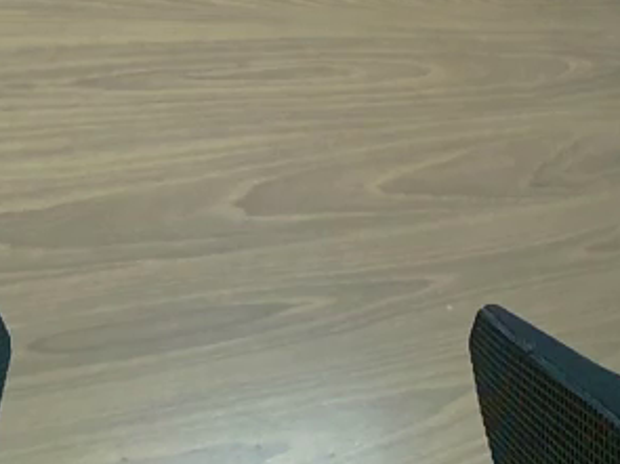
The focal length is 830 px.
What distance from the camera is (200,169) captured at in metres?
0.516

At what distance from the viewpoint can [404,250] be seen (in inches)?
21.77

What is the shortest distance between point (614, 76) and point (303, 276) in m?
0.387

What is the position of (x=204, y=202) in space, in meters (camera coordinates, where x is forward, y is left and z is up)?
(0.506, 0.065, 0.018)

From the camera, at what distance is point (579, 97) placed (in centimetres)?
70.1

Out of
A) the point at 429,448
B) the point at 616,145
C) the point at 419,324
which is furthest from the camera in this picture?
the point at 616,145

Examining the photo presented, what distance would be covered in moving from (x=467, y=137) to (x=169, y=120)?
0.232 meters

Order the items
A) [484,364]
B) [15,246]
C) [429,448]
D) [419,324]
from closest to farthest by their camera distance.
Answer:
[484,364]
[15,246]
[429,448]
[419,324]

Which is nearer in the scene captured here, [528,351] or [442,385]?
[528,351]

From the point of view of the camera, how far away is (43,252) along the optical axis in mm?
450

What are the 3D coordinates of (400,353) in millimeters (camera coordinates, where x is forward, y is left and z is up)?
(516, -56, -76)

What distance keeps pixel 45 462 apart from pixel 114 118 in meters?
0.213

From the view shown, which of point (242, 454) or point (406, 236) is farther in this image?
point (406, 236)

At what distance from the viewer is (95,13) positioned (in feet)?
1.760

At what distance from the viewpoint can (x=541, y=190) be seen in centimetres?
63.2

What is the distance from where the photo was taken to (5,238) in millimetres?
445

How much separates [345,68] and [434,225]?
0.134m

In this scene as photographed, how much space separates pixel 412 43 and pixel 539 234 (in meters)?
0.177

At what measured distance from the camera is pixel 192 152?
20.44 inches

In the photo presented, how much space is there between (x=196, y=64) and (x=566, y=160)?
304mm

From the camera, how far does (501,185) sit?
61.6 centimetres

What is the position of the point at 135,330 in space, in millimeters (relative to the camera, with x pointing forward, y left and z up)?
(452, 97, -55)

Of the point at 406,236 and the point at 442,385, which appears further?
the point at 406,236
